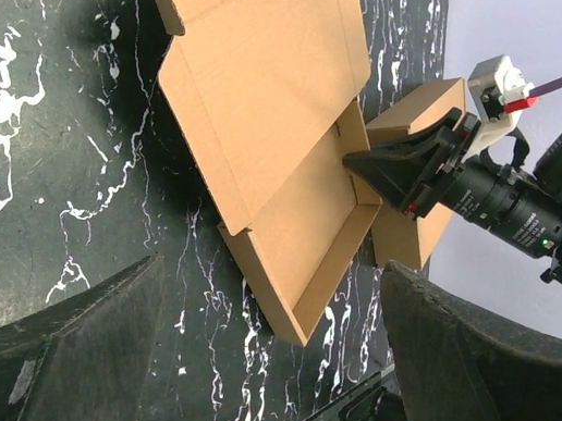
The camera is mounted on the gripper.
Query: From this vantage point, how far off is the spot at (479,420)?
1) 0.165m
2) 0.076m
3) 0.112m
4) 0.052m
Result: 2)
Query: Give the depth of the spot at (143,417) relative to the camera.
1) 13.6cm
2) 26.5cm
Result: 2)
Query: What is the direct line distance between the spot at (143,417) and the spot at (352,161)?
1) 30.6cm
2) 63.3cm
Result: 1)
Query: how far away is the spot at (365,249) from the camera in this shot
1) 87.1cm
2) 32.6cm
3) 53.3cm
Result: 3)
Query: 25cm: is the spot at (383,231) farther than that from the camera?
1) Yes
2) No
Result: 1)
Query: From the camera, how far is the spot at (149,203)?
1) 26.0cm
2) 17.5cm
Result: 1)
